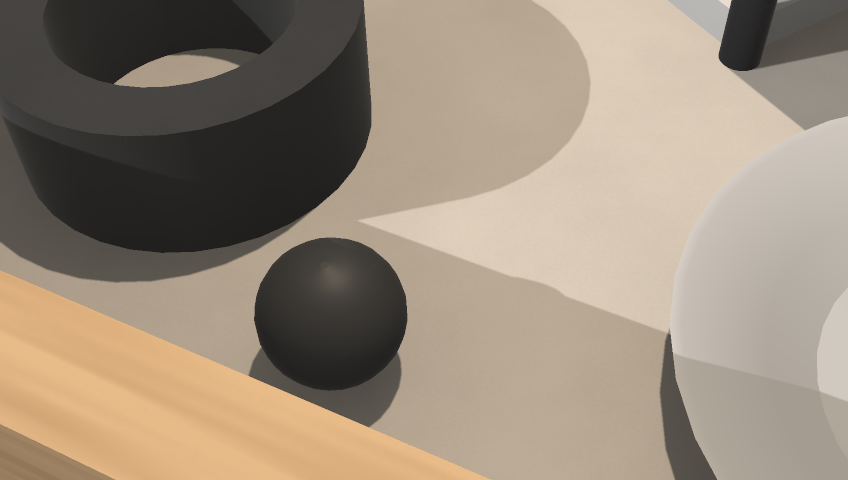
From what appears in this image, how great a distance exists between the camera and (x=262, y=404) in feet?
0.457

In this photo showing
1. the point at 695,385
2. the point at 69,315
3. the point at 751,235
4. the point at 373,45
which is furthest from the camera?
the point at 373,45

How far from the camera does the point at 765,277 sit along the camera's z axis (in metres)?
0.297

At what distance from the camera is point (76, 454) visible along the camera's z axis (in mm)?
135

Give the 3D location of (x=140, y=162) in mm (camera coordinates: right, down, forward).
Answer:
(-77, -21, 294)

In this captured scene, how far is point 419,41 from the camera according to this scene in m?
0.385

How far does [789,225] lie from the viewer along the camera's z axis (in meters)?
0.307

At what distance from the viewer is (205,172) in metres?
0.299

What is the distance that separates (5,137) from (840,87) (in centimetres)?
28.0

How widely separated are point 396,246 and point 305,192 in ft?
0.105

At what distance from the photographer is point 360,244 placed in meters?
0.279

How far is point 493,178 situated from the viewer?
34.0cm

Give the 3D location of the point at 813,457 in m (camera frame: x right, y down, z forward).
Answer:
(0.096, 0.053, 0.264)

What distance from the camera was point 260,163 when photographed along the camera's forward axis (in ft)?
1.001

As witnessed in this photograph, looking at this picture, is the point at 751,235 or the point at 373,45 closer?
the point at 751,235

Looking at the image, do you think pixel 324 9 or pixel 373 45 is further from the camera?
pixel 373 45

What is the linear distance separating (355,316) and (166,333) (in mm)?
69

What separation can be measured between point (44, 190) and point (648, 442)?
0.190 meters

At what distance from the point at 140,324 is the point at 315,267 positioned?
0.068 m

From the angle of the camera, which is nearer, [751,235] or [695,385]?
[695,385]

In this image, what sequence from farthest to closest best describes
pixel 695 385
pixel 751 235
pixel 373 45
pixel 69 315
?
pixel 373 45 → pixel 751 235 → pixel 695 385 → pixel 69 315

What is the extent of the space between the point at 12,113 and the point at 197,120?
0.181 ft

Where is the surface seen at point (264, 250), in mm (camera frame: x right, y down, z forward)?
(-48, 3, 322)
